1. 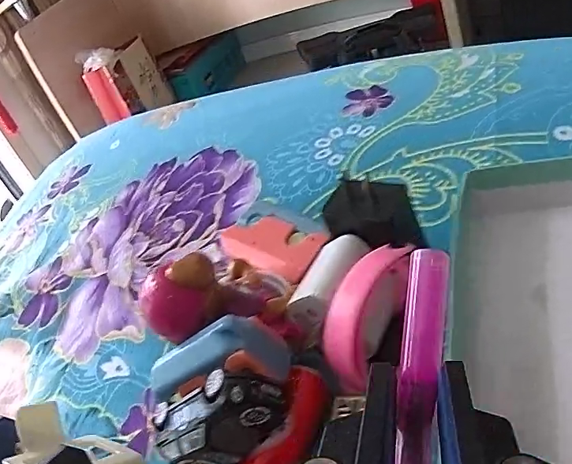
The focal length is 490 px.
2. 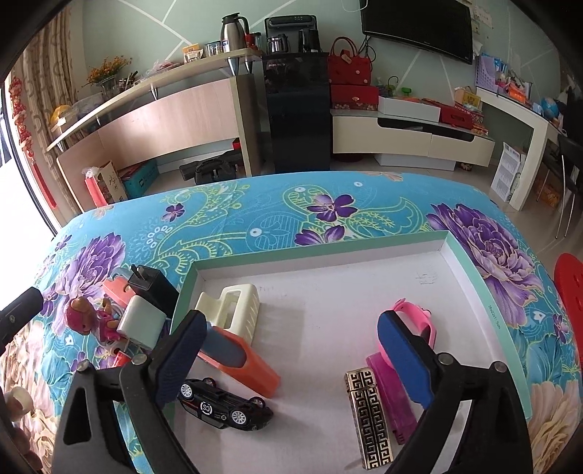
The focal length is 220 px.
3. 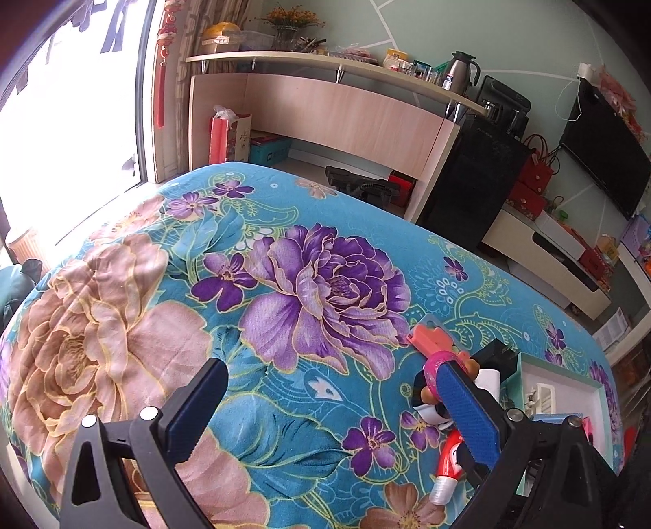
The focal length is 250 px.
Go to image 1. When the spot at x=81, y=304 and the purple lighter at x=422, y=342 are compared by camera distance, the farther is the spot at x=81, y=304.
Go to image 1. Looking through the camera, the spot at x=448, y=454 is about 7.9 centimetres away.
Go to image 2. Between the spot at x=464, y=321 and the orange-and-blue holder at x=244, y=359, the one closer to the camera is the orange-and-blue holder at x=244, y=359.
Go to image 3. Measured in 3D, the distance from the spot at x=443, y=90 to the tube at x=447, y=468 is 96.5 centimetres.
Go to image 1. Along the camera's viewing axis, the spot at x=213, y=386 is 17.8 centimetres out.
